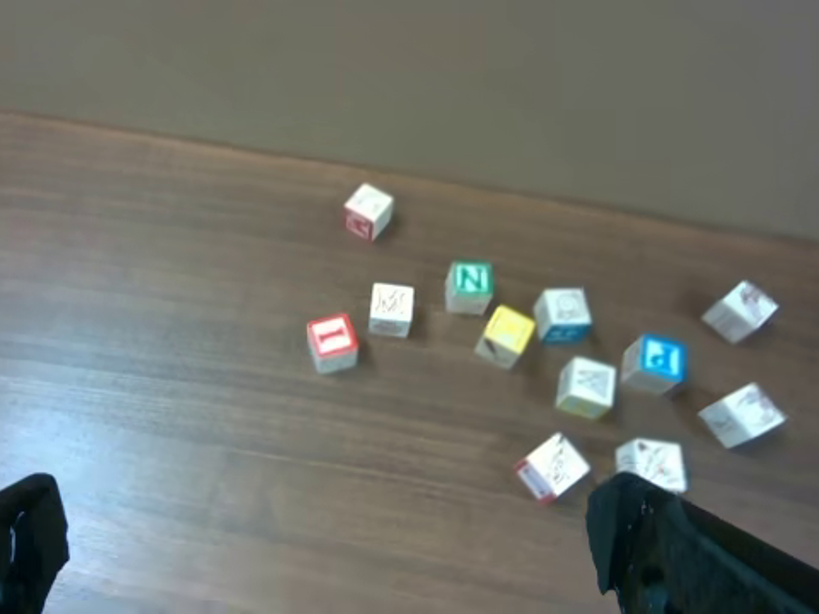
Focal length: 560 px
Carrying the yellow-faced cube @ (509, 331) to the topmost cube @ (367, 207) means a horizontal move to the left in the frame.
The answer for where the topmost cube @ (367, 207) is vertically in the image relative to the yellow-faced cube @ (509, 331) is up.
